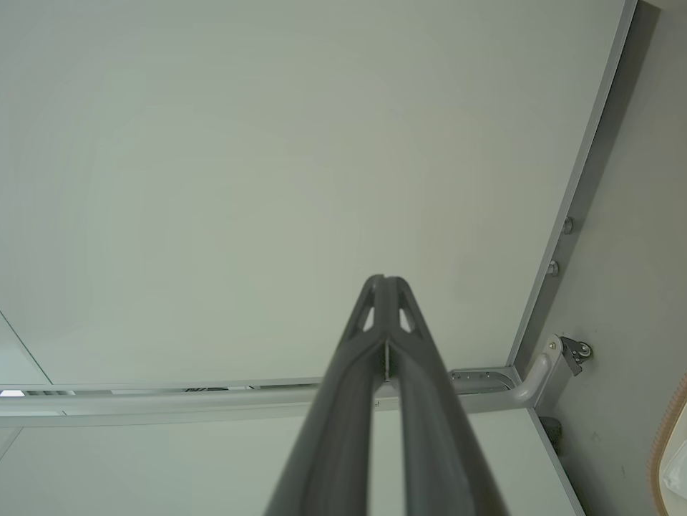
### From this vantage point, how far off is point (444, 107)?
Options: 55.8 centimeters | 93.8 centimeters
55.8 centimeters

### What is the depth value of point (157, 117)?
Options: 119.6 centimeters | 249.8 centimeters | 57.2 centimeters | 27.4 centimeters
57.2 centimeters

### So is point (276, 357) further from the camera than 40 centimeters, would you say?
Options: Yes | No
Yes

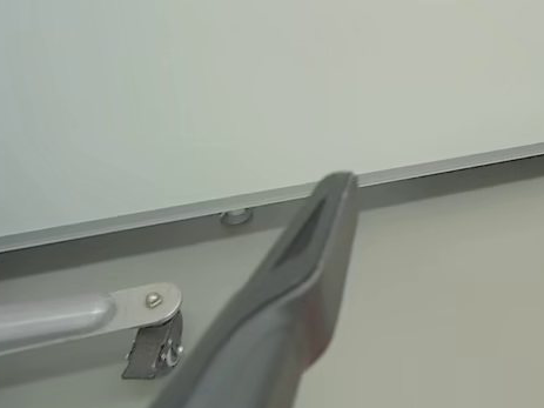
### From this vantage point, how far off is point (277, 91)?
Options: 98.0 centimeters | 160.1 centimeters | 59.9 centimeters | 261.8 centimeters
59.9 centimeters

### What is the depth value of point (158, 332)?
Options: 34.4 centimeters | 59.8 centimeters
59.8 centimeters

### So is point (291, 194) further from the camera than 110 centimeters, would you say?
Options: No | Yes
No

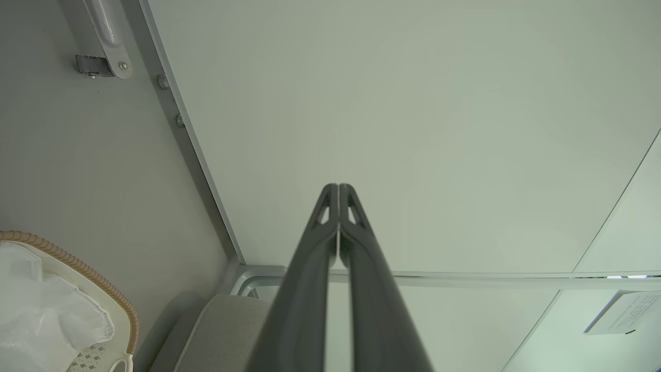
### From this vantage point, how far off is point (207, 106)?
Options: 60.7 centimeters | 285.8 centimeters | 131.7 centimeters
60.7 centimeters

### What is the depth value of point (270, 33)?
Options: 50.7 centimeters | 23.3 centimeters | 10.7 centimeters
50.7 centimeters

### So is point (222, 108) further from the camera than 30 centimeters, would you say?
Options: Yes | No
Yes

